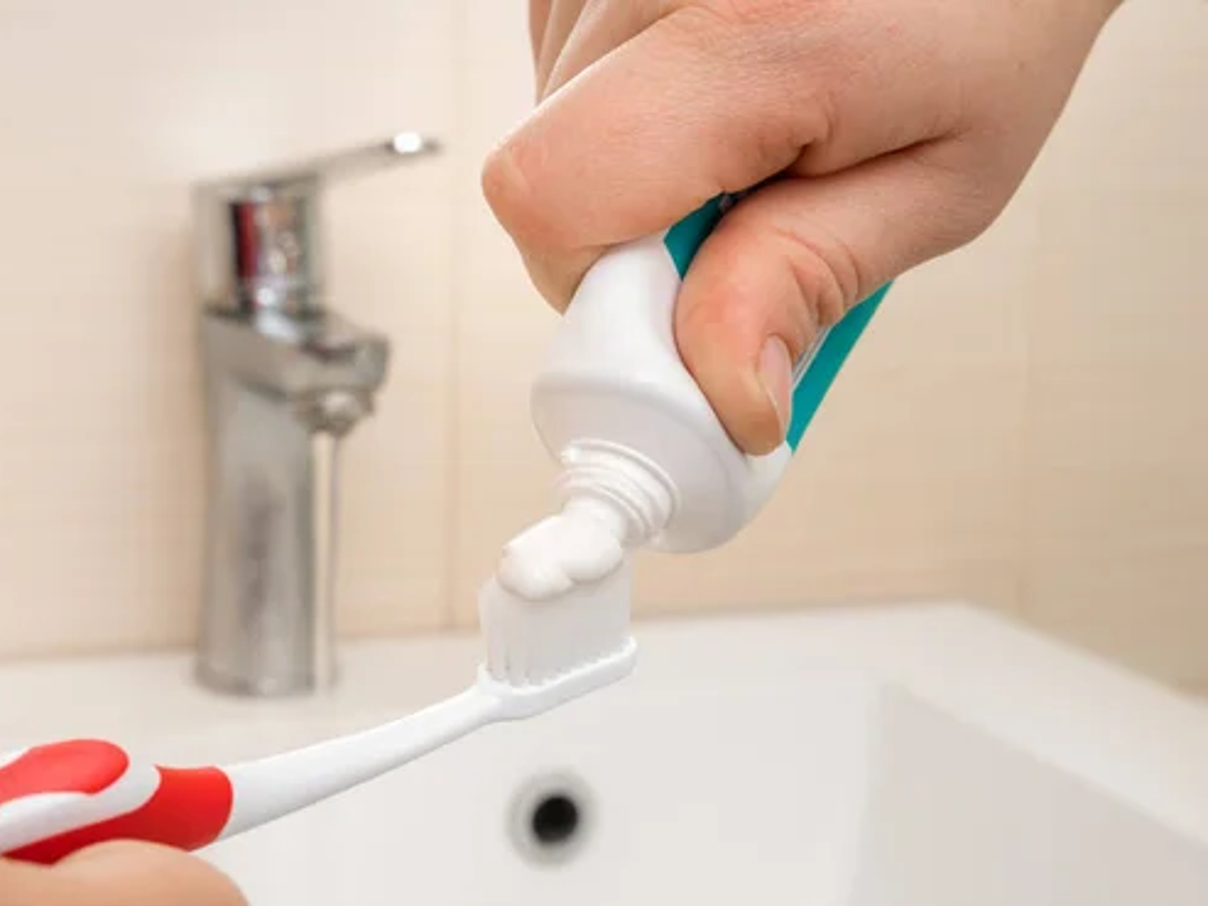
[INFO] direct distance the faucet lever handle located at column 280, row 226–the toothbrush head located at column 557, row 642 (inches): 9.7
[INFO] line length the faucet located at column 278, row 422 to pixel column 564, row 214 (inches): 9.4
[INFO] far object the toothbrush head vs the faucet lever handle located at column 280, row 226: faucet lever handle
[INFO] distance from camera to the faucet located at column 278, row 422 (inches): 27.7
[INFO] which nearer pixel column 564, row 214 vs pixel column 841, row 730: pixel column 564, row 214
